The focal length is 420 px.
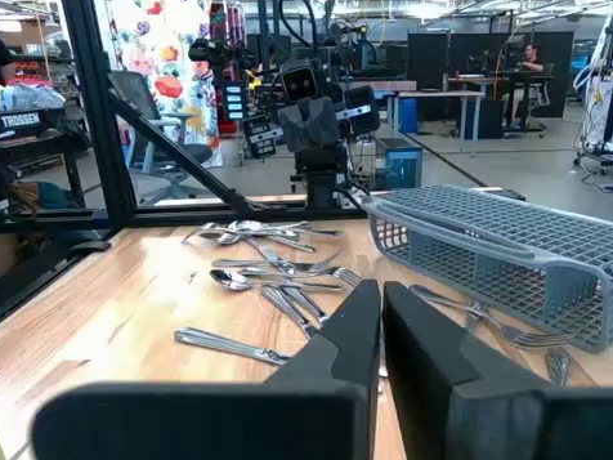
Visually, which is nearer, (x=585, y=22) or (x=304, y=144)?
(x=304, y=144)

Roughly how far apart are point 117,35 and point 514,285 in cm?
461.6

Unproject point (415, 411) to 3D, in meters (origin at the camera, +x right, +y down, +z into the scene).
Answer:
(0.020, 0.033, 0.074)

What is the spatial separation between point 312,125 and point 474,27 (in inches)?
193.92

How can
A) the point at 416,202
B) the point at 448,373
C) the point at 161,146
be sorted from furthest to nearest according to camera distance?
the point at 161,146 → the point at 416,202 → the point at 448,373

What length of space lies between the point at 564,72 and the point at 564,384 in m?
5.594

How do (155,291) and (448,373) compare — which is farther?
(155,291)

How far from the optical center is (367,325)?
0.251 feet

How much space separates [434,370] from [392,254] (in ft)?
1.755

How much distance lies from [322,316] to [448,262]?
17.7 cm

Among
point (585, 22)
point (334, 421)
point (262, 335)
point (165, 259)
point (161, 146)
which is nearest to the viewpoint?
point (334, 421)

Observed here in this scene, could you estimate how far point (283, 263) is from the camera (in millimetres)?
589

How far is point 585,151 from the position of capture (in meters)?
4.076

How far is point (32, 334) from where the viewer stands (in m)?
0.464

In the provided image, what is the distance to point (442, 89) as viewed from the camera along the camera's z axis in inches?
186.93

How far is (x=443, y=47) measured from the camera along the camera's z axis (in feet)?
15.154

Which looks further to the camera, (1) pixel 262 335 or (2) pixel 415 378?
(1) pixel 262 335

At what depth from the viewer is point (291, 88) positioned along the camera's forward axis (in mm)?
568

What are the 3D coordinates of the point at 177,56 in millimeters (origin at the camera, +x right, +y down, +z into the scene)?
(-1256, -1703, 4187)

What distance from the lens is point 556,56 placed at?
4.669m

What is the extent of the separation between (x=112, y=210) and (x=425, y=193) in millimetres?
552

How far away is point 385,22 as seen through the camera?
14.660 ft

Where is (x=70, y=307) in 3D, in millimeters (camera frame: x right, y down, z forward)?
(-276, 91, 515)
